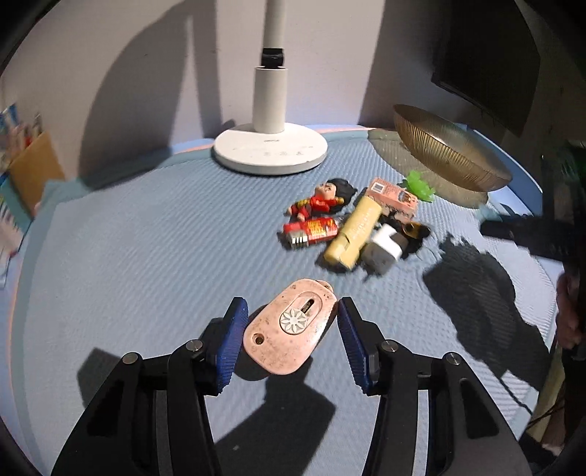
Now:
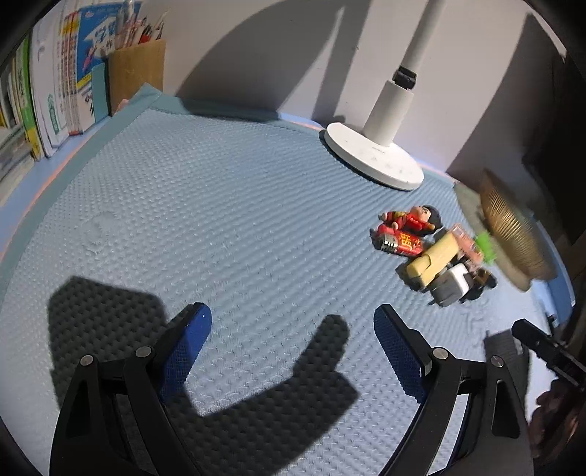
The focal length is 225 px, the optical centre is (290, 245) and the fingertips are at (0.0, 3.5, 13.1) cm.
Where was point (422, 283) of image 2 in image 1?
[345, 266]
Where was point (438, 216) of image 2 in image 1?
[348, 184]
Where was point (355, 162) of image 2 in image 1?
[247, 167]
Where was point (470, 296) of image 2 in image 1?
[411, 249]
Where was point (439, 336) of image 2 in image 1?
[386, 308]
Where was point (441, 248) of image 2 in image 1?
[360, 217]
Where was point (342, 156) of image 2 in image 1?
[234, 166]
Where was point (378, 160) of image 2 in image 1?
[271, 154]
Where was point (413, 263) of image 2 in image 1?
[329, 250]
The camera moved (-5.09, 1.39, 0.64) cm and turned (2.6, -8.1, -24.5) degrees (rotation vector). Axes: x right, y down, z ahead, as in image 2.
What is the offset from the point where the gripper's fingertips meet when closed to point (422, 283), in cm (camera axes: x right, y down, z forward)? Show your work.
Same point in image 1: (345, 266)
Lens distortion: too large to triangulate
Depth ≈ 15.4 cm
Right of the camera ≈ 10.4 cm
Down from the camera ≈ 3.0 cm
Offset = (right, down, depth) − fingertips = (10.4, 3.0, 15.4) − (0.0, 3.5, 13.1) = (10.4, -0.5, 2.3) cm
If I closed now, would that point be between the fingertips? no
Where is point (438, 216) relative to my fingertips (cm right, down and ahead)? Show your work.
Same point in image 1: (348, 184)
Lens distortion: too large to triangulate
Depth ≈ 19.3 cm
Right of the camera ≈ 15.2 cm
Down from the camera ≈ -2.9 cm
Offset = (right, down, depth) − fingertips = (15.2, -2.9, 19.3) − (0.0, 3.5, 13.1) = (15.2, -6.4, 6.2) cm
If I closed now, would that point be between the fingertips? no
